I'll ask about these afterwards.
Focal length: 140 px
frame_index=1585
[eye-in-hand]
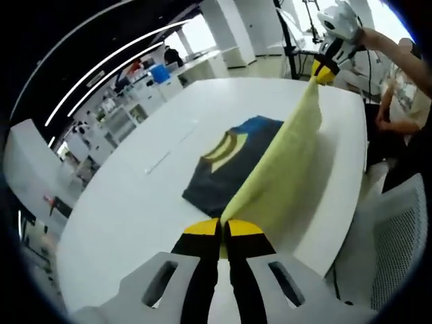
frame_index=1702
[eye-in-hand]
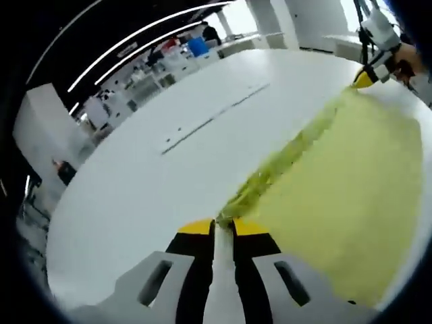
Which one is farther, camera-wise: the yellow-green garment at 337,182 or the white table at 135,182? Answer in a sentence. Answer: Comparing how far the yellow-green garment at 337,182 and the white table at 135,182 are from the camera, the farther is the white table.
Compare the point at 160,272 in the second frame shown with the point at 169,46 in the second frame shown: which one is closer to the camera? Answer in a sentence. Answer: Comparing how far the point at 160,272 in the second frame shown and the point at 169,46 in the second frame shown are from the camera, the nearer is the point at 160,272 in the second frame shown.
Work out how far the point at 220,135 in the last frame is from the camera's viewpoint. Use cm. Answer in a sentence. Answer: The point at 220,135 in the last frame appears at a camera distance of 22.7cm.
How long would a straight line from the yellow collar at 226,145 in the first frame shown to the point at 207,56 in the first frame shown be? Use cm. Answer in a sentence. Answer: The yellow collar at 226,145 in the first frame shown and the point at 207,56 in the first frame shown sit about 340.3cm from each other.
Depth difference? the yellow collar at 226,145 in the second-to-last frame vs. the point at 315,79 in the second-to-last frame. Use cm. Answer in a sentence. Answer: The front-to-back separation from the point at 315,79 in the second-to-last frame back to the yellow collar at 226,145 in the second-to-last frame is 19.7cm.
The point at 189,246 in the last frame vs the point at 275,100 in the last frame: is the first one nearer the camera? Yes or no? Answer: Yes.
